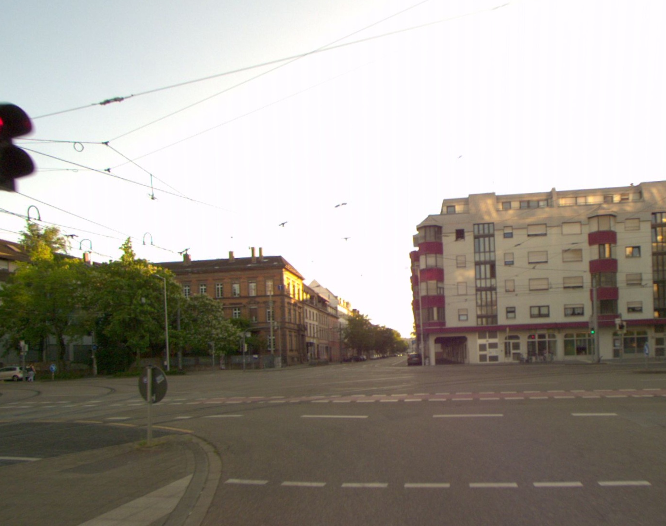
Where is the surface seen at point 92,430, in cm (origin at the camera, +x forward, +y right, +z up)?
(1078, -532, -385)

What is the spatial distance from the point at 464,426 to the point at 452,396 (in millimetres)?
5109

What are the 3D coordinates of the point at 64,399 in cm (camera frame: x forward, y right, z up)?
(2012, -1079, -580)

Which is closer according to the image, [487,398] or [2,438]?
[2,438]

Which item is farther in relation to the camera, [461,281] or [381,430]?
[461,281]

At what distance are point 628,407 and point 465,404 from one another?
429cm

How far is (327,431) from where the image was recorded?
8.46 metres

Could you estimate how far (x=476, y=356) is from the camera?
42.3m

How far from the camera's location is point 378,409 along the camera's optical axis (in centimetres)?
1149

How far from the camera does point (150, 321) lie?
5291 centimetres

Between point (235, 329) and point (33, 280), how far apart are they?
61.5 feet

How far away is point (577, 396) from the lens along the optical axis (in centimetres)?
1150

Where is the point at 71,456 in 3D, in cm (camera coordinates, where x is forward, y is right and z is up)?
(764, -412, -315)

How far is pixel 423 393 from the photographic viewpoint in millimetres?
15696

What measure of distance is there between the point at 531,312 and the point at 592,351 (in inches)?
299

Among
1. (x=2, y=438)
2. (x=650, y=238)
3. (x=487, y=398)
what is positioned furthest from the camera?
(x=650, y=238)

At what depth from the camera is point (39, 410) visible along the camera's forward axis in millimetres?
16137

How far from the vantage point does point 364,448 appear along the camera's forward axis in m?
6.90

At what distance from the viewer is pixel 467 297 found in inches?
1720

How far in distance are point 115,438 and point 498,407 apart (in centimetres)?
867

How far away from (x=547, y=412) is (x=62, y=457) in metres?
9.57

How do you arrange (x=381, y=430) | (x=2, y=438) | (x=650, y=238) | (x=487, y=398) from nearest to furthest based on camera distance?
(x=381, y=430) → (x=2, y=438) → (x=487, y=398) → (x=650, y=238)

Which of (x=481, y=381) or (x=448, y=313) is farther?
(x=448, y=313)
